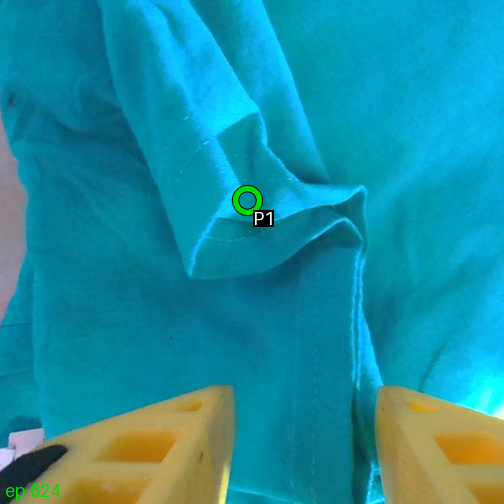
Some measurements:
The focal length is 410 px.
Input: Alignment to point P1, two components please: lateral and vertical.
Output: Left by 0.6 in, up by 1.2 in.
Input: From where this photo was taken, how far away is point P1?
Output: 4.3 in.
